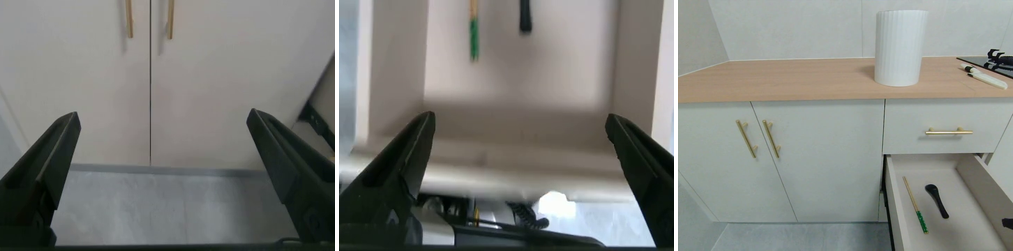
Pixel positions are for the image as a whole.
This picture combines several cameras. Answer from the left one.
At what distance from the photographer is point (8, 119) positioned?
626mm

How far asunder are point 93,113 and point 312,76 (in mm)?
565

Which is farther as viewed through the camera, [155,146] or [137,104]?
[155,146]

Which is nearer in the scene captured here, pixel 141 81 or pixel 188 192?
pixel 141 81

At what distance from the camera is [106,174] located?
921 millimetres

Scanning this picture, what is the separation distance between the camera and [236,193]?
88.5 cm

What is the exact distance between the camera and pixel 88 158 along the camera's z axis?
0.766 m

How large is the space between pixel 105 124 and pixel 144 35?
290 millimetres

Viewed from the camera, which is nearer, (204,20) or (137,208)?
(204,20)

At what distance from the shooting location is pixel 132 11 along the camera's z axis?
44.9 centimetres

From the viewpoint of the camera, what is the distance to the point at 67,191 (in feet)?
2.766

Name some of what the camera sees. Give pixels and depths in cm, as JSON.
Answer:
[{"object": "cabinet doors", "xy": [205, 83], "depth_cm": 57.1}]

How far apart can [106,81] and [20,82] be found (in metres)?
0.224

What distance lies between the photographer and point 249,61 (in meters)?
0.534

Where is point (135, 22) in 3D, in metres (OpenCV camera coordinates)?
(-0.067, -0.215, 0.462)

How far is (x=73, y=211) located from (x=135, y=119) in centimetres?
43.7

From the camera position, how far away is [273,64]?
1.780 feet

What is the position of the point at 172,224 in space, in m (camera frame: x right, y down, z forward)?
(0.016, 0.342, 0.781)
